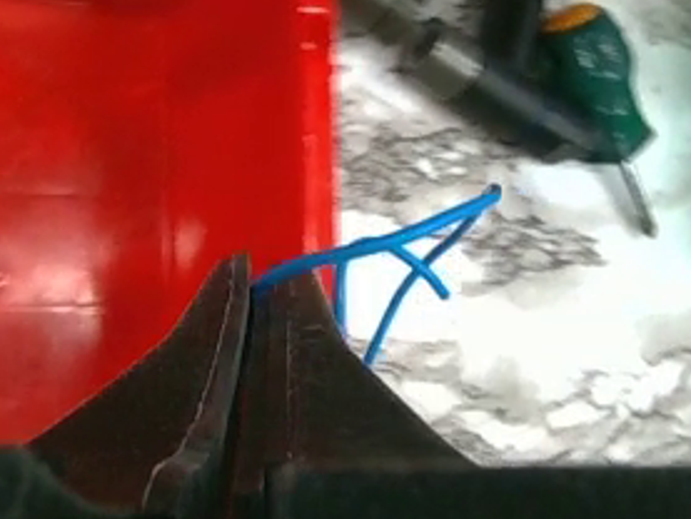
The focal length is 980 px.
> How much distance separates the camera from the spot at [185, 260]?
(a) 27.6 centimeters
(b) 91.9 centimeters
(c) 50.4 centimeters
a
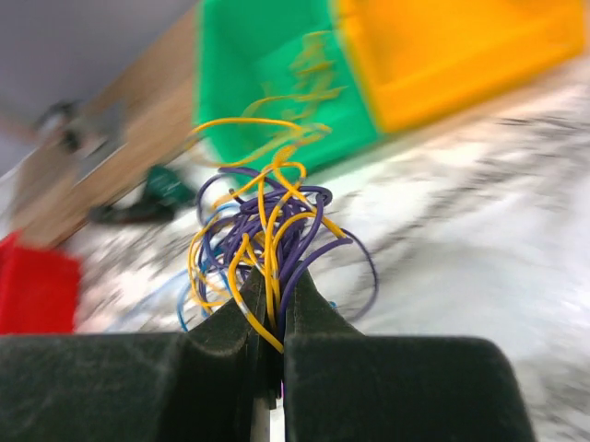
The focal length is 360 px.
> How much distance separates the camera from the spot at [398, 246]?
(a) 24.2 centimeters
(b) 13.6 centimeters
a
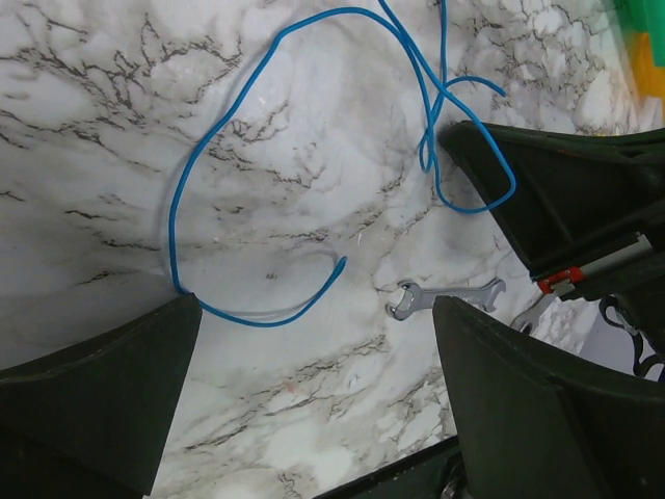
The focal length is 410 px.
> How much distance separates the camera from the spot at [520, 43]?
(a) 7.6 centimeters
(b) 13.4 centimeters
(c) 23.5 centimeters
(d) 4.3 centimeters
c
